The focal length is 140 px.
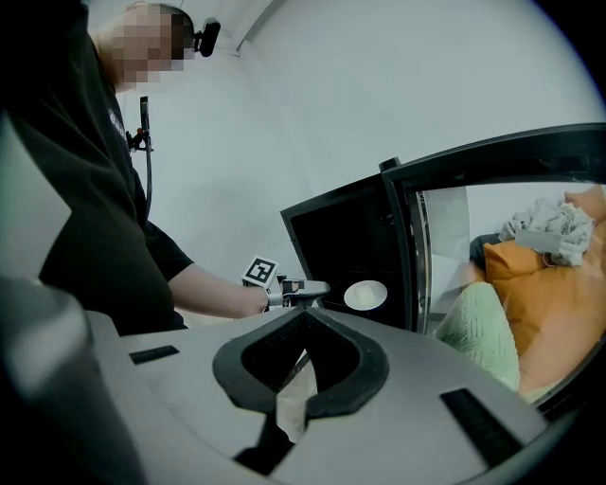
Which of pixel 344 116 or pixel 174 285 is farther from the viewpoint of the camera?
pixel 344 116

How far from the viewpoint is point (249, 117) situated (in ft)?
2.44

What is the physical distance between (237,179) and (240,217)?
0.690ft

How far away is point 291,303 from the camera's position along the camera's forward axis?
31.4 cm

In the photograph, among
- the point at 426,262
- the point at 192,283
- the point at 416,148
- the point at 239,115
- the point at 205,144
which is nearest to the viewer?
the point at 426,262

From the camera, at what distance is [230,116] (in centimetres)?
66.4

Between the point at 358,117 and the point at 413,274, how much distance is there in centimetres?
79.6

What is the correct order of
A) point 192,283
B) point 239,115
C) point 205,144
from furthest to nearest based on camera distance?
point 239,115 → point 205,144 → point 192,283

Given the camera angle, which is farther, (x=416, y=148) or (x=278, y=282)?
(x=416, y=148)

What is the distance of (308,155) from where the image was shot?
0.88 m

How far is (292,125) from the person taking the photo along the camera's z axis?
2.783 ft

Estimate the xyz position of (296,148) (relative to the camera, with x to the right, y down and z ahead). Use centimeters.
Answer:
(-5.5, -64.6, 91.0)

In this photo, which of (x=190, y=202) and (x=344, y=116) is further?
(x=344, y=116)

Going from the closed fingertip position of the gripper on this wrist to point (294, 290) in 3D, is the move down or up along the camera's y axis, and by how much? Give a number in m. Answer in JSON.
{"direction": "down", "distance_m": 0.055}

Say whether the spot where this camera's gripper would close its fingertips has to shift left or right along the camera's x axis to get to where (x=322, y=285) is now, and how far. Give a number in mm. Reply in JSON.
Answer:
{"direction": "right", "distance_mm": 48}

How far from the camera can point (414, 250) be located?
0.20 m

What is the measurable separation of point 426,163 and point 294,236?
0.41 meters

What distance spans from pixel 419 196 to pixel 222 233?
28.82 inches

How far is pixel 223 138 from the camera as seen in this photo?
0.64m

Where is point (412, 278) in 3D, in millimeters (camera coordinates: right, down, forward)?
(192, 68, 217)

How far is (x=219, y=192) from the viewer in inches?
24.89

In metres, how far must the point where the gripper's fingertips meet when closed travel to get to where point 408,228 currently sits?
0.20

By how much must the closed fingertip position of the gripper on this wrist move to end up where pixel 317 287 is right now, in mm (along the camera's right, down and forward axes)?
(36, 55, 207)

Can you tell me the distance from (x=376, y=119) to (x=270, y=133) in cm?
67.3

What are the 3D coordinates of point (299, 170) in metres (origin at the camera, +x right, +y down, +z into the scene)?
(-0.035, -0.484, 0.949)

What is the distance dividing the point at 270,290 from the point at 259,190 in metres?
0.66

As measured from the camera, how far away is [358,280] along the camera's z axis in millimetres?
589
